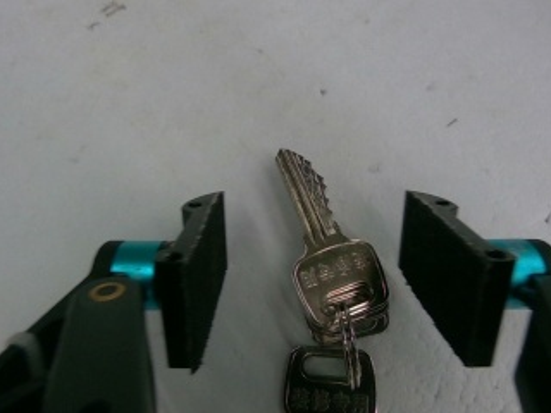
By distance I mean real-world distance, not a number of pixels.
A straight line from the point at (422, 231) to the point at (415, 338) would be 4 centimeters long.
In camera coordinates, the point at (531, 59) has a depth of 14 centimeters.
Measured from the camera, the point at (415, 338) is 11 centimeters away.
In this photo, of the point at (462, 21) and the point at (527, 231), the more distant one is the point at (462, 21).
The distance from the point at (462, 21) to the point at (241, 240) is 12 centimeters.
In camera coordinates, the point at (241, 240) has a depth of 11 centimeters.
Measured from the camera, the closer of the point at (390, 135) and the point at (422, 231) is the point at (422, 231).
Taking depth into account, the point at (390, 135) and the point at (527, 231) are 5 centimeters apart.
